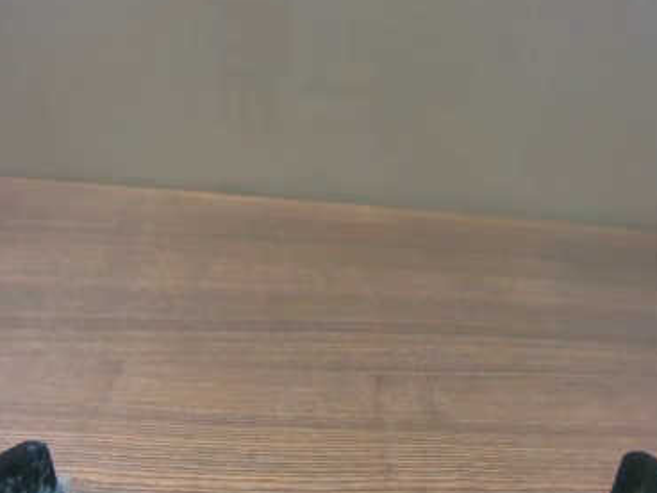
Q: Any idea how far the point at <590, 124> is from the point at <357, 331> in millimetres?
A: 380
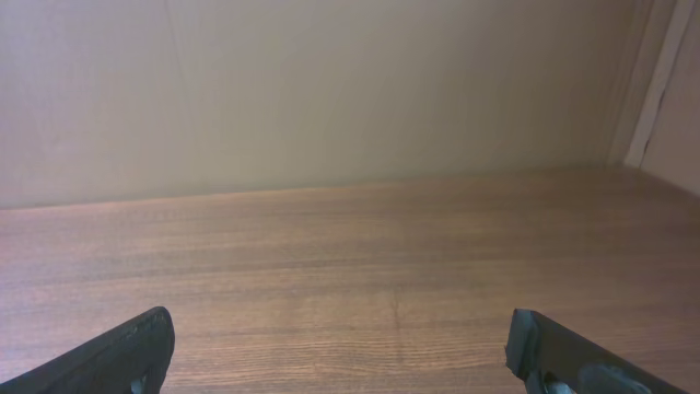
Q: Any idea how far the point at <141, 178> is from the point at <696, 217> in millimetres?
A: 850
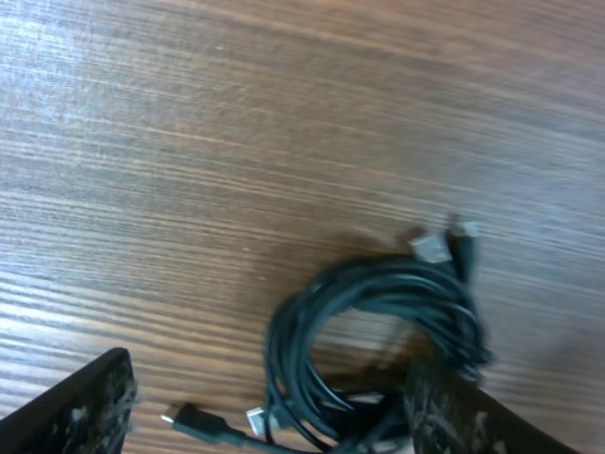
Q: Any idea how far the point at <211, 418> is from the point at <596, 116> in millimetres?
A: 220
